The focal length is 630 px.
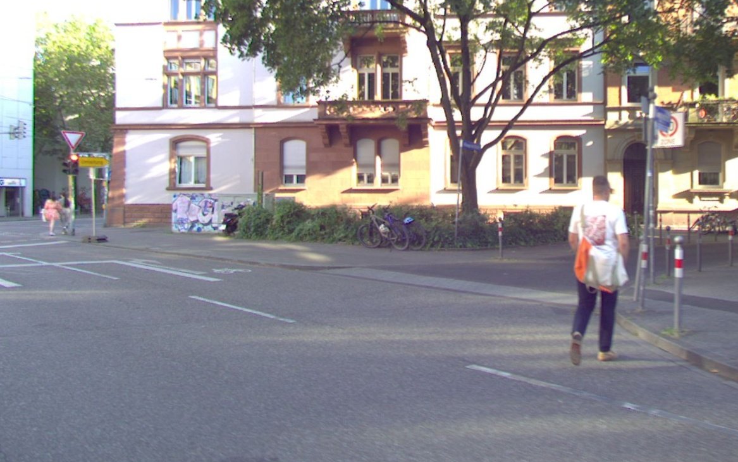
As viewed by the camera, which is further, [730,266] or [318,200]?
[318,200]

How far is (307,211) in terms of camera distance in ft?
82.5

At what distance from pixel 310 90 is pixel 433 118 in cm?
597

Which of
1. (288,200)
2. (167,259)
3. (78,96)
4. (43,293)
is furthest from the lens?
(78,96)

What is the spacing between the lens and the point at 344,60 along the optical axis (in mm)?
29477

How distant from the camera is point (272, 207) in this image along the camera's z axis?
22907 mm

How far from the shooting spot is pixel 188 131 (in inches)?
1237

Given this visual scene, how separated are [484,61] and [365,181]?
915cm

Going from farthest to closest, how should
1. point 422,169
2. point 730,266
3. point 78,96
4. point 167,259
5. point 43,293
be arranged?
1. point 78,96
2. point 422,169
3. point 167,259
4. point 730,266
5. point 43,293

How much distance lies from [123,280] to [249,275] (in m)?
2.40

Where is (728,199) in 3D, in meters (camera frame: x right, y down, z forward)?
(15.85, -1.30, 26.17)

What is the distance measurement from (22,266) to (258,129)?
53.0ft

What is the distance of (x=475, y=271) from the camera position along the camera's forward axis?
1344 centimetres

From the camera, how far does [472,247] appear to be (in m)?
17.1

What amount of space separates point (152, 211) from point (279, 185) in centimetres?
640

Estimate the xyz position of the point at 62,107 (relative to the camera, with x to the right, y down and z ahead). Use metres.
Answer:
(-27.38, -10.92, 60.16)

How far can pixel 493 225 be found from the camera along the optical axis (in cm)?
1830

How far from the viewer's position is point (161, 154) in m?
31.8

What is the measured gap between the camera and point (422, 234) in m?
17.4

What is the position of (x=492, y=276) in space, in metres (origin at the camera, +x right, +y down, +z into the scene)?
(2.55, 0.91, 12.84)

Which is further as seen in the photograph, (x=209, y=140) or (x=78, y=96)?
(x=78, y=96)

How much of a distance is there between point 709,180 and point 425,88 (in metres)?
13.6

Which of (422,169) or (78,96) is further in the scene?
(78,96)
